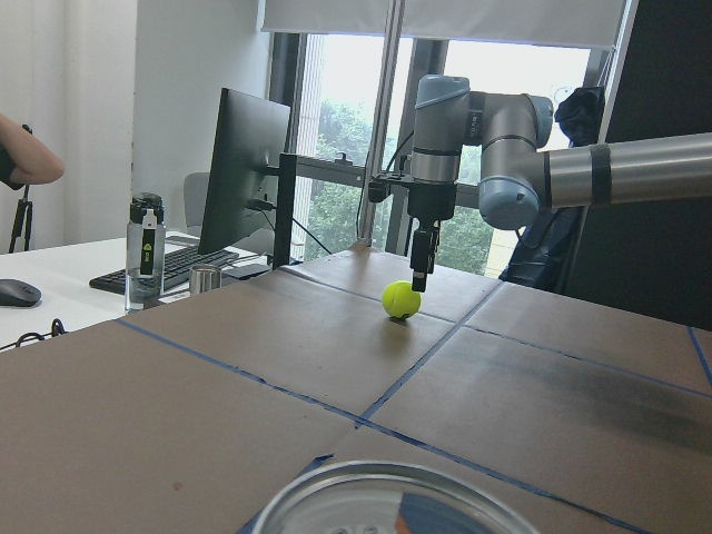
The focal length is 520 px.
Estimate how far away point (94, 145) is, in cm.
221.5
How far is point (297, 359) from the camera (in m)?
0.697
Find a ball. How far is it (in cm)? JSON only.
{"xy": [402, 300], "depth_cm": 87.8}
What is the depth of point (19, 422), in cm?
48.4
